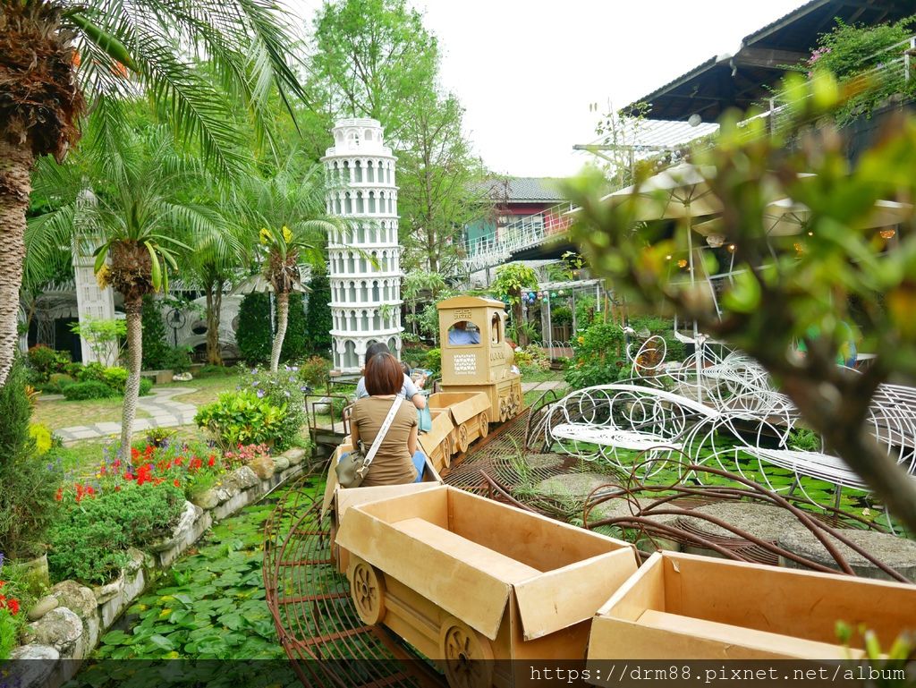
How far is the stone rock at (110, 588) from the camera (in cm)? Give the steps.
Opposite edges: (92, 590), (123, 573)
Real span ≈ 22.8 cm
Span in pixels = √((123 - 92)² + (590 - 573)²) = 35 px
Focal length ≈ 620 px
Depth = focal length · real span / span in pixels = 620 · 22.8 / 35 = 403.9 cm
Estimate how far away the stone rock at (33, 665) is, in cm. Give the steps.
Opposite edges: (0, 665), (58, 665)
Real span ≈ 30.0 cm
Span in pixels = 58 - 0 = 58 px
Depth = focal length · real span / span in pixels = 620 · 30.0 / 58 = 320.7 cm
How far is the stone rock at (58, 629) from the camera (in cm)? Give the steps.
Opposite edges: (25, 634), (84, 634)
Real span ≈ 32.6 cm
Span in pixels = 84 - 25 = 59 px
Depth = focal length · real span / span in pixels = 620 · 32.6 / 59 = 342.6 cm
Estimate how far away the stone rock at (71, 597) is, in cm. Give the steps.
Opposite edges: (54, 585), (96, 611)
Real span ≈ 29.8 cm
Span in pixels = √((96 - 54)² + (611 - 585)²) = 49 px
Depth = focal length · real span / span in pixels = 620 · 29.8 / 49 = 377.1 cm
